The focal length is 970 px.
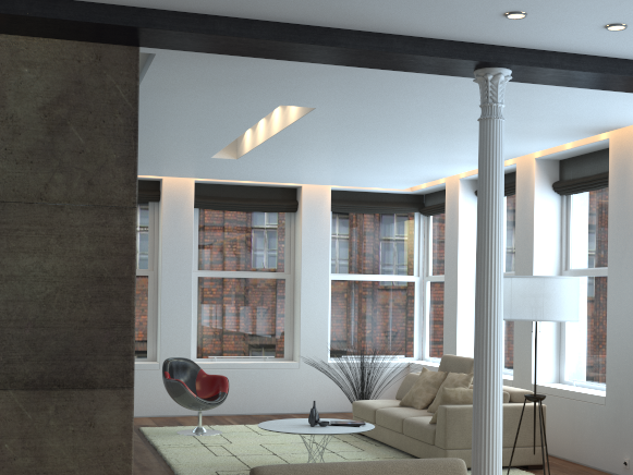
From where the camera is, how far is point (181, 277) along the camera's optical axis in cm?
1226

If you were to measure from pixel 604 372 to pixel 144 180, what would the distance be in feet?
20.6

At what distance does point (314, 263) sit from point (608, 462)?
5321 millimetres

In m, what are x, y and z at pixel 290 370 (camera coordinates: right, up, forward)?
(-0.34, -1.75, 12.59)

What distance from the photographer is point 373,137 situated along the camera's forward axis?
8908 mm

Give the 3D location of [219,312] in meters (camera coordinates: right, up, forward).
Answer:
(-1.27, -0.98, 12.71)

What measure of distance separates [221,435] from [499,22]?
648 centimetres

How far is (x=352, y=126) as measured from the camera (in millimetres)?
8371

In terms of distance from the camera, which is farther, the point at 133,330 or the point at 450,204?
the point at 450,204

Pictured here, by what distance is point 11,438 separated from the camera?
517 cm

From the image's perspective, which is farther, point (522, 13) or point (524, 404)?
point (524, 404)

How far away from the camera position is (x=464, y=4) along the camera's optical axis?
4.90m

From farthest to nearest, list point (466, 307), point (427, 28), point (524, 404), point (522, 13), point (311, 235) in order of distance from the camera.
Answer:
point (311, 235) > point (466, 307) > point (524, 404) > point (427, 28) > point (522, 13)

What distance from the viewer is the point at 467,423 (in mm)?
8381

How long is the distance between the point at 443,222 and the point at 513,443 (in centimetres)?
499

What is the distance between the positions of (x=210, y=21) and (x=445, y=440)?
4.60 meters

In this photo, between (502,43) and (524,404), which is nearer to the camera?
(502,43)

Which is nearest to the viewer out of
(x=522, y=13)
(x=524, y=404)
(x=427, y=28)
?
(x=522, y=13)

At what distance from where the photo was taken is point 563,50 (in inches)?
226

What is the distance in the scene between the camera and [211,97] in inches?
286

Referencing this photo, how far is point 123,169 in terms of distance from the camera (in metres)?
5.42

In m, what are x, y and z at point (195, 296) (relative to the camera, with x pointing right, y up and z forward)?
(-1.58, -0.78, 12.63)

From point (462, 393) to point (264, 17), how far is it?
4.43 meters
